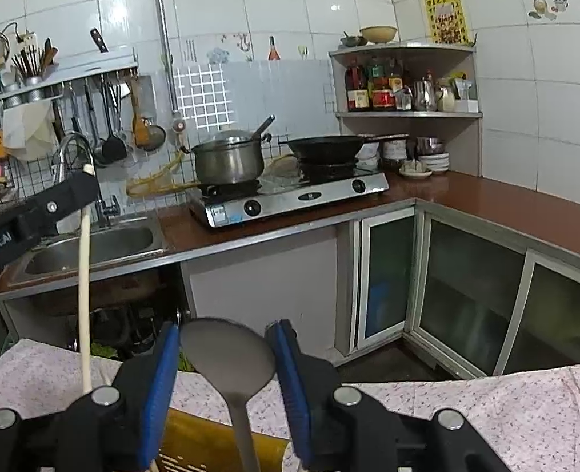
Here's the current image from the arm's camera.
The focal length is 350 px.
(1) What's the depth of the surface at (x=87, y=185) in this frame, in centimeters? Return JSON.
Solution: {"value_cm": 17.5}
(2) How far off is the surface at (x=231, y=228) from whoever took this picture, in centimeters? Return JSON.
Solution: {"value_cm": 110.7}
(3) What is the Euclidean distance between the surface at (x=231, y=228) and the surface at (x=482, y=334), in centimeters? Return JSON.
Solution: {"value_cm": 101.8}
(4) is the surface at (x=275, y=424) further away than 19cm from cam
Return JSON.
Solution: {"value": true}
